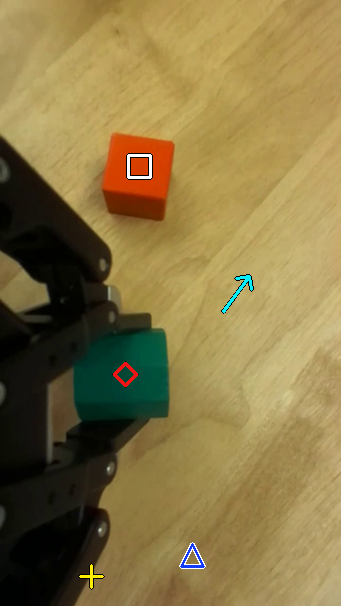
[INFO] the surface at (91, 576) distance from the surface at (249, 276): 17.5 centimetres
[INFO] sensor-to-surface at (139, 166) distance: 17.6 centimetres
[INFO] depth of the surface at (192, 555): 17.6 centimetres
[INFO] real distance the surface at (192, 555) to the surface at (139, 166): 19.9 centimetres
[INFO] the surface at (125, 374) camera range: 13.9 centimetres
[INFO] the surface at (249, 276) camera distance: 19.9 centimetres
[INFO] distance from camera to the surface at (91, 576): 17.2 centimetres
